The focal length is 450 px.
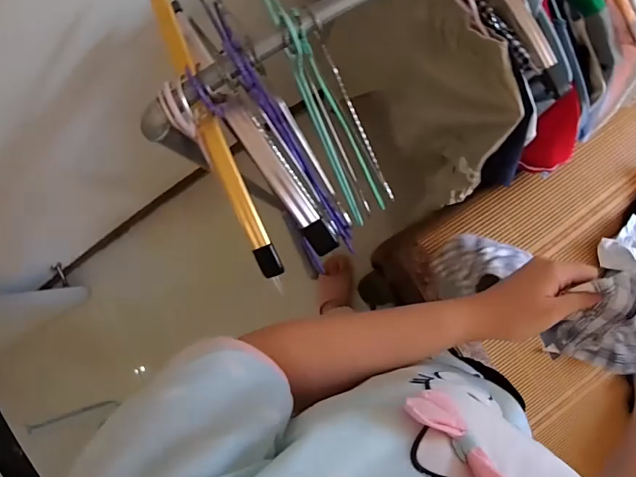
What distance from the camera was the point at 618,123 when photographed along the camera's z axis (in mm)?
840

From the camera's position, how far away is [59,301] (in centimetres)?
121.9

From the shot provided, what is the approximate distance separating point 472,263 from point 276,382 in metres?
0.448

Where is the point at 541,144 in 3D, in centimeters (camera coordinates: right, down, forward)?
(34.8, -14.4, 62.2)

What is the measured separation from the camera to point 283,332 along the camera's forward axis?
0.373 m

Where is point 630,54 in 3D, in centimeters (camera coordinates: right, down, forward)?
(44.8, -25.9, 48.1)

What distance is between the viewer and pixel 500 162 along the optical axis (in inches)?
25.83

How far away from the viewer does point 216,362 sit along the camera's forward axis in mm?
277

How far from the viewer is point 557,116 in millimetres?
574

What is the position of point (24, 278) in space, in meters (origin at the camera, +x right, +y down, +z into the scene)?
(-0.932, 0.137, 1.184)

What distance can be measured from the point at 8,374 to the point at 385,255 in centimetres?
159.7

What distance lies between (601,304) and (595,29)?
0.399 m

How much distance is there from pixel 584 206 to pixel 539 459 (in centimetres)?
74.6

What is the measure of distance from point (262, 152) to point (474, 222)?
0.544 metres

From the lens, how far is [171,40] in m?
0.459

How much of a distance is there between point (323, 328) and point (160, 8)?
396mm

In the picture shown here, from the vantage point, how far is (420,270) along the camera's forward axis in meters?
0.855

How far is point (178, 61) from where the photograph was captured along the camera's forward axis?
18.38 inches
